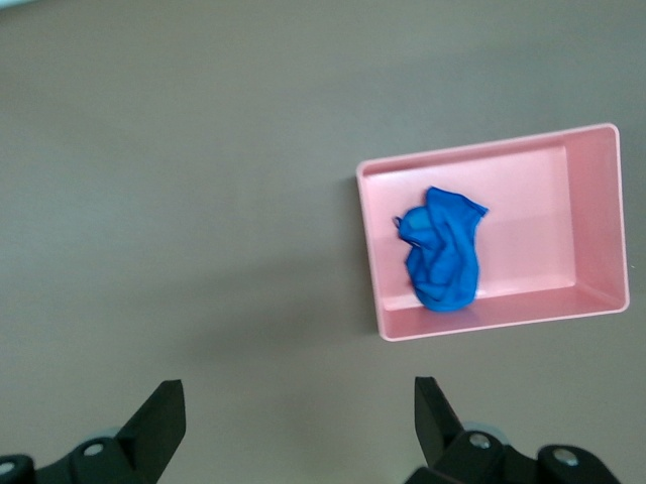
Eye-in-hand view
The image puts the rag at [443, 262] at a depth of fifty-eight centimetres.
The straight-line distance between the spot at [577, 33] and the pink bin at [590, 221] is twenty-seven centimetres.
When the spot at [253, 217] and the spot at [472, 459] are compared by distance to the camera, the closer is the spot at [472, 459].
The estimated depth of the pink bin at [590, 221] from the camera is fifty-four centimetres.
